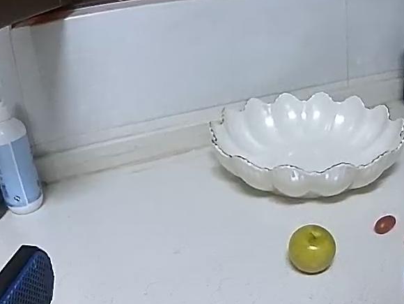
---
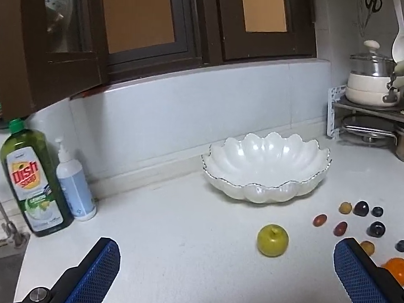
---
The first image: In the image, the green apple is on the right.
